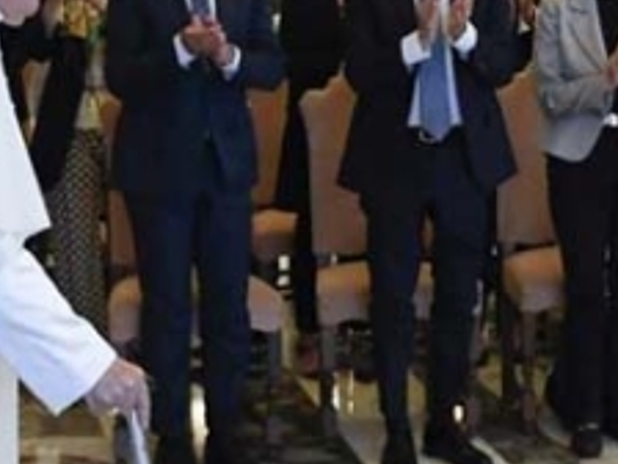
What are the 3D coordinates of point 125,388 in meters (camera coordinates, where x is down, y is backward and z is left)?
(0.24, -2.95, 0.28)

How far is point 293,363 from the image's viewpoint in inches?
303

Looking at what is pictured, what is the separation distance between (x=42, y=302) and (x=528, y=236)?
391 cm

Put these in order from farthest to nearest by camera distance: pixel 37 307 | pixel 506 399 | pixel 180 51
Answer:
pixel 506 399 > pixel 180 51 > pixel 37 307

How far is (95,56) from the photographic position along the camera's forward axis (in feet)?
22.4

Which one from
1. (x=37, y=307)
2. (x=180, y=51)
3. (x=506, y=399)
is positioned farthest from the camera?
(x=506, y=399)

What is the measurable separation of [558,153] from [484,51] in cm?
44

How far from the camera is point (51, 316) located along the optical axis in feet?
9.52

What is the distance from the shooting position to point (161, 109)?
5.71 metres

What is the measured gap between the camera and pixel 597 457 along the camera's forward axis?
19.9 ft

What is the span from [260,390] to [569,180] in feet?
5.85

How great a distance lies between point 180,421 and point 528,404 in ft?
4.18

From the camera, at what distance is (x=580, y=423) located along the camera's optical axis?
20.2 ft

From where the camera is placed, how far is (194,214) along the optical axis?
576 centimetres

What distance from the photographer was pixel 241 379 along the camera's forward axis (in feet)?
19.4

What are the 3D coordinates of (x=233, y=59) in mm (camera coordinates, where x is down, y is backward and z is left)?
(-501, -5599, 219)

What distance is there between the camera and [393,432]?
596 cm

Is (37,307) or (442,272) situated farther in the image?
(442,272)

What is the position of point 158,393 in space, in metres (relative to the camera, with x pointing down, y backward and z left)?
(0.49, -5.81, 0.45)

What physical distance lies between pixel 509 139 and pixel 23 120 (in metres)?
2.38

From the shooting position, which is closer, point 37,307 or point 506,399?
point 37,307

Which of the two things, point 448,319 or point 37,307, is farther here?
point 448,319

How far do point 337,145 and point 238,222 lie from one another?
80 cm
